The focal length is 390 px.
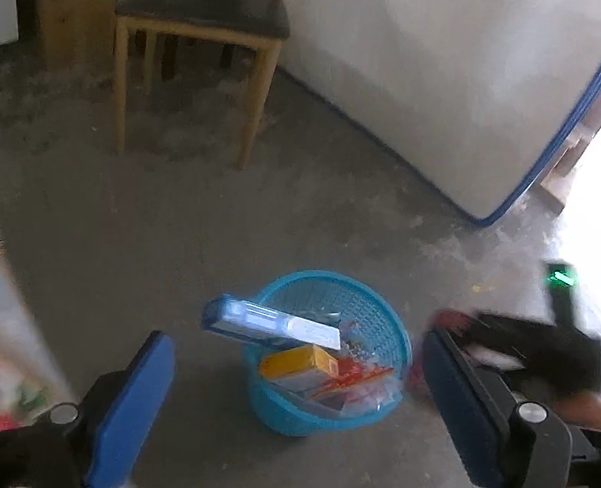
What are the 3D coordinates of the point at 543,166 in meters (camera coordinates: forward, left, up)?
(1.001, -0.732, 0.231)

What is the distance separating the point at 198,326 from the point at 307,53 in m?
1.151

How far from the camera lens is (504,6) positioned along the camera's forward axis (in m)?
0.882

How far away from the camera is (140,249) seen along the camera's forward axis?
2.606 ft

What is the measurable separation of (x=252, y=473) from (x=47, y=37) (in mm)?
1465

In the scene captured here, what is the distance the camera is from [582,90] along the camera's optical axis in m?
0.837

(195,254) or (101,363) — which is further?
(195,254)

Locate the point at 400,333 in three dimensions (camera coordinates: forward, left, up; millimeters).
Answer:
(576, -153, -137)

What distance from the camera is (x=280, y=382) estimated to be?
0.470 meters

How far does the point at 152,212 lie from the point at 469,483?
3.026 feet

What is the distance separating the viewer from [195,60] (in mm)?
1404

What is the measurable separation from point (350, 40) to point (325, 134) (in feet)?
1.212

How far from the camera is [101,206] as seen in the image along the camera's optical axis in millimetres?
836

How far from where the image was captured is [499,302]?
1007mm

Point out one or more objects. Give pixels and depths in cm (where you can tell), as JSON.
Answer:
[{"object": "orange box", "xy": [297, 365], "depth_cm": 45.4}, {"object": "blue mesh basket", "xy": [377, 317]}, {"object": "wooden chair", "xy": [201, 15], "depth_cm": 73.4}, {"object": "long blue-and-white box", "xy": [269, 321]}]

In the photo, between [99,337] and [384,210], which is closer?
[99,337]

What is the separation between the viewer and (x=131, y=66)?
1259 millimetres

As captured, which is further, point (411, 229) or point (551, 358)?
point (411, 229)
